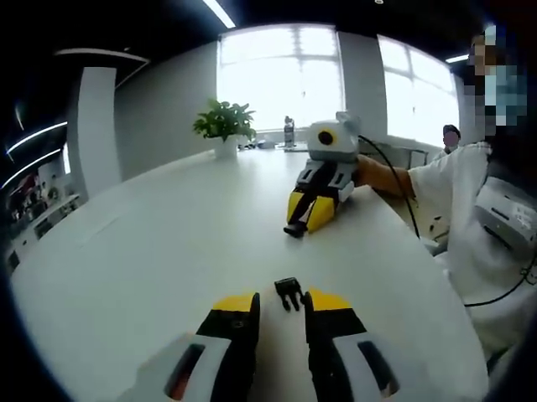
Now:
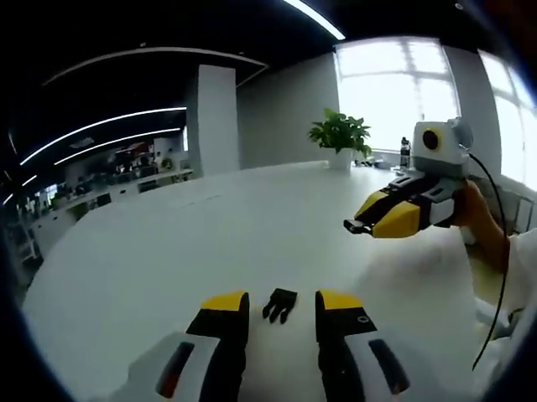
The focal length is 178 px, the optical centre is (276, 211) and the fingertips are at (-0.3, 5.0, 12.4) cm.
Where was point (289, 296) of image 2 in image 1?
[289, 283]
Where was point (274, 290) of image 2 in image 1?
[274, 285]
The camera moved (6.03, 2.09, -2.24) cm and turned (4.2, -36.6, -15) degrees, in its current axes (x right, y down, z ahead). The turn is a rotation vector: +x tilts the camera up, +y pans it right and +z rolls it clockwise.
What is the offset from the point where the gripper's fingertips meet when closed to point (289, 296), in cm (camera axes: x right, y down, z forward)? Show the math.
Match in image 1: (289, 283)
Lens distortion: small
With the camera's turn undone = (289, 283) rotated by (-4.2, 36.6, 15) degrees = (399, 340)
Disparity in x = 399 - 289 = 110 px
Pixels from centre = 399 - 276 = 123 px
Depth = (focal length × move right - pixels from centre × move ahead) / disparity = (178 × 6.03 - 123 × (-2.24)) / 110 = (1073.34 - (-275.52)) / 110 = 1348.86 / 110 = 12.3 cm
Right of the camera ≈ 0.9 cm
Down from the camera ≈ 6.4 cm
Offset = (right, down, depth) - fingertips = (0.9, 6.4, 12.3) - (-0.3, 5.0, 12.4) = (1.2, 1.4, -0.1) cm
Would closing now pinch that exact spot? maybe
